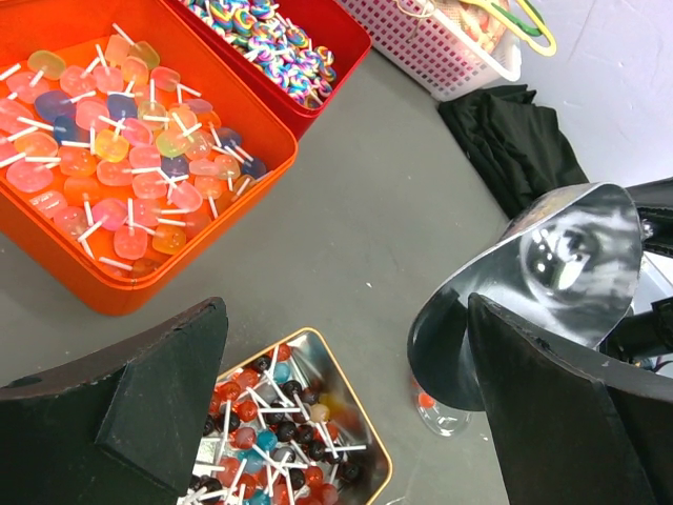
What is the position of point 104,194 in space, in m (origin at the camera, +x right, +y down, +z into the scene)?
(-0.164, -0.041, 0.281)

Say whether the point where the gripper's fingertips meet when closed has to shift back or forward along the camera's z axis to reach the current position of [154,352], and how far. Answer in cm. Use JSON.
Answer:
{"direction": "back", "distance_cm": 5.4}

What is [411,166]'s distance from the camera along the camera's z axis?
508 millimetres

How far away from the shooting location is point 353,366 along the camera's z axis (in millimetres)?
346

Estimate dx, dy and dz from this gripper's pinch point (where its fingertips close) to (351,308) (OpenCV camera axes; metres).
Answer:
(0.008, 0.031, 0.220)

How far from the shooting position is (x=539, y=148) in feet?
2.152

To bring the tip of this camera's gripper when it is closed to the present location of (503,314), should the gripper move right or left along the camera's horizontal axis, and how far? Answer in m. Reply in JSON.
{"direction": "right", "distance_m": 0.047}

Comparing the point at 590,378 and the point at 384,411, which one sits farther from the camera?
the point at 384,411

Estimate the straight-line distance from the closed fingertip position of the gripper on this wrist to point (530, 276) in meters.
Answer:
0.076

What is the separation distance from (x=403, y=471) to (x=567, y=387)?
294mm

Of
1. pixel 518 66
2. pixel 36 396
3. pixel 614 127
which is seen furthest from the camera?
pixel 614 127

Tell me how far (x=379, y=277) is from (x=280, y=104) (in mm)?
183

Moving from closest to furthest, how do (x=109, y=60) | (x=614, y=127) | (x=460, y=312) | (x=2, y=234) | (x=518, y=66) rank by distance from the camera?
1. (x=460, y=312)
2. (x=2, y=234)
3. (x=109, y=60)
4. (x=518, y=66)
5. (x=614, y=127)

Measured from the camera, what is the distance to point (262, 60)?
0.402m

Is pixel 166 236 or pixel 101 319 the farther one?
pixel 166 236

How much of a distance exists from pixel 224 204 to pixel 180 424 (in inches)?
9.45

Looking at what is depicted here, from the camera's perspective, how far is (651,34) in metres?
0.617

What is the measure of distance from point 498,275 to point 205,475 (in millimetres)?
206

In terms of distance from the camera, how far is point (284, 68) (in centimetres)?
40.3

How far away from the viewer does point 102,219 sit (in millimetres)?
269

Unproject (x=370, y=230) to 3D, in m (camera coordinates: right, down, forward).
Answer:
(0.029, -0.023, 0.422)

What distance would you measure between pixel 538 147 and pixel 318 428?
0.574 metres

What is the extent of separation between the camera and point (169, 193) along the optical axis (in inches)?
12.01

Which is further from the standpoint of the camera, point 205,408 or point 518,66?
point 518,66

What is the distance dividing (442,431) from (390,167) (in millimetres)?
288

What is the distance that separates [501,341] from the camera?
115 millimetres

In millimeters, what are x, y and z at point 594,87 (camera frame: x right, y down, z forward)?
(430, -281, 691)
